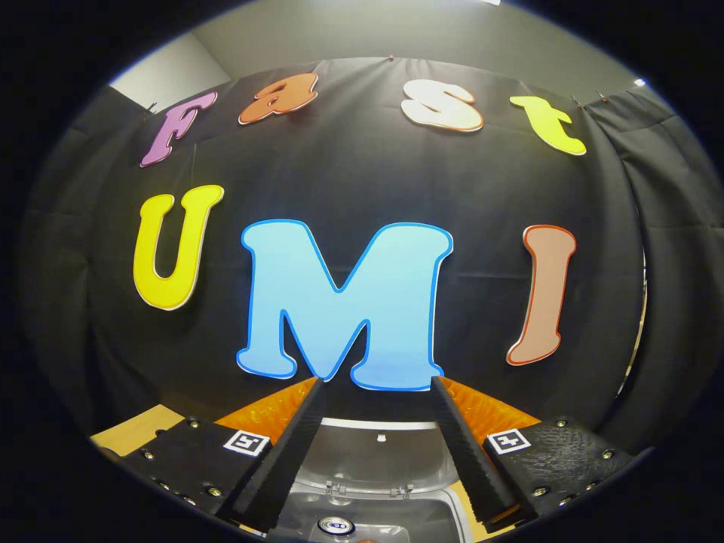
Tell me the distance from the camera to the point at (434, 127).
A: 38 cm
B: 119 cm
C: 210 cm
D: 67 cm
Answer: A
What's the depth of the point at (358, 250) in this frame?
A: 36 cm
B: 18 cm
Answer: A
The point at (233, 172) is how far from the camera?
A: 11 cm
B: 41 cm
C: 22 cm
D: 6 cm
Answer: B
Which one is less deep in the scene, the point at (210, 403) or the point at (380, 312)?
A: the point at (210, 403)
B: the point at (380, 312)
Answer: B
